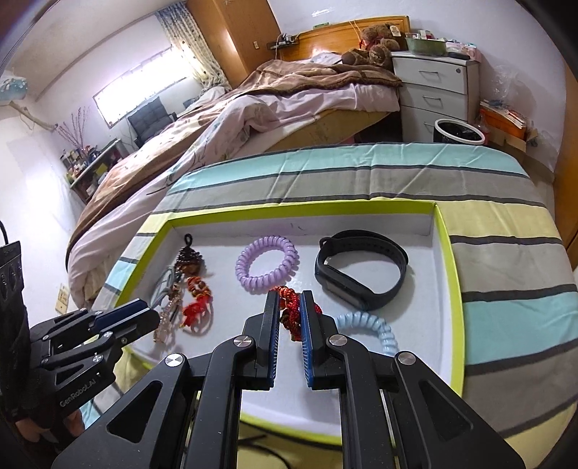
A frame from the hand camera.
Input: At what distance from the camera does pixel (151,79) appear? Tell me briefly.
Output: That's 176.5 centimeters.
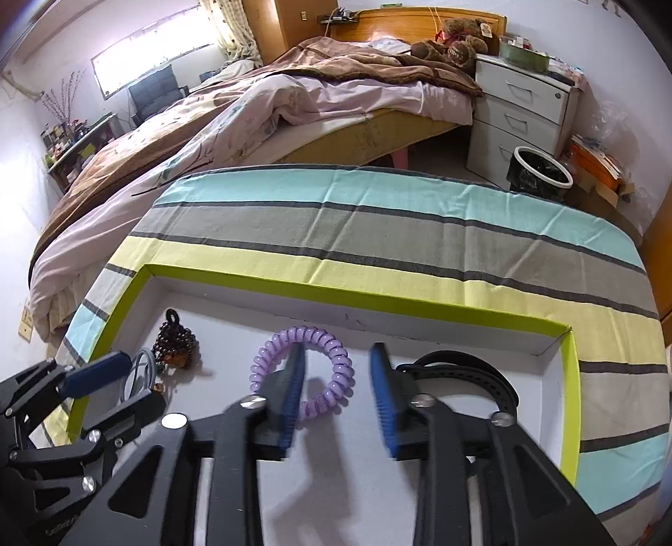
Input: At what distance from the camera does pixel (251,233) appear? Tell me briefly.
Output: That's 21.0 centimeters.
